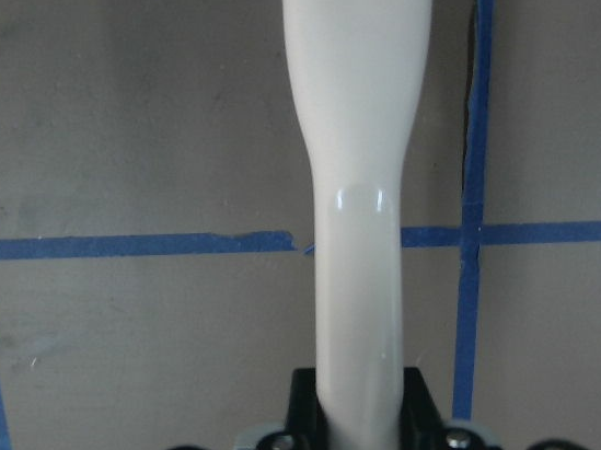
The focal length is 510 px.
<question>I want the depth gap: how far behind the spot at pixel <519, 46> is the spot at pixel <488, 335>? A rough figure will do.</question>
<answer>3cm.</answer>
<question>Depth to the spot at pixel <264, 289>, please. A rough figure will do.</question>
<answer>24cm.</answer>
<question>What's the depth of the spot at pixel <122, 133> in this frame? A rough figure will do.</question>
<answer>23cm.</answer>
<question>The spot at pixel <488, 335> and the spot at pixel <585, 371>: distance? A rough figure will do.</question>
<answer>5cm.</answer>
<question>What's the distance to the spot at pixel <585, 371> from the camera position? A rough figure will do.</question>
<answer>25cm.</answer>
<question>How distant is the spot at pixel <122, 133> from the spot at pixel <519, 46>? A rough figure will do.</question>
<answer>18cm.</answer>
